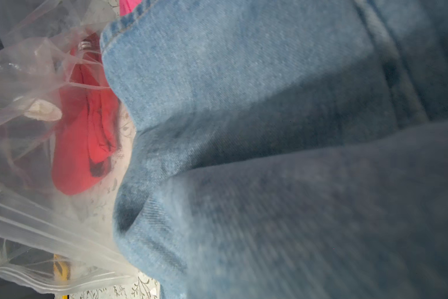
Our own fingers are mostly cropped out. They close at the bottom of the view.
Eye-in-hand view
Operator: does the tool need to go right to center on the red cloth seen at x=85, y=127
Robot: No
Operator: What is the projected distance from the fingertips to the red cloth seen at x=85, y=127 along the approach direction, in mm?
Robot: 257 mm
